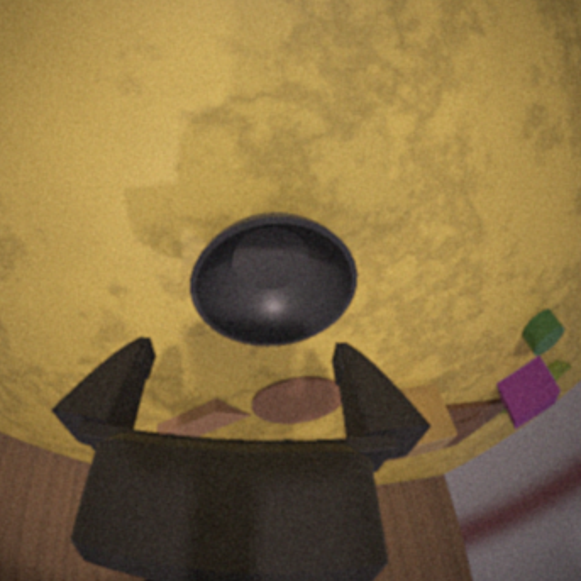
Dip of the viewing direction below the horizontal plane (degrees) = 48
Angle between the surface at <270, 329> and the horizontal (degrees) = 69
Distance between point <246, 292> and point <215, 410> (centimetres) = 13.7
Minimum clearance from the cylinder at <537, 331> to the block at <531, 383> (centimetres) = 7.4
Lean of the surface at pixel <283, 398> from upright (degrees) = 90
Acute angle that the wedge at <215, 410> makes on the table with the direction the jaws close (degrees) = 41
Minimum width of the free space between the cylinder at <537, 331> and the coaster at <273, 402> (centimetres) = 20.6
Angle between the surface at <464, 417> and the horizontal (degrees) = 2
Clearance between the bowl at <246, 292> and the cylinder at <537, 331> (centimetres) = 24.0
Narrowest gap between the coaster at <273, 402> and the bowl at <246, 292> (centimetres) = 8.7
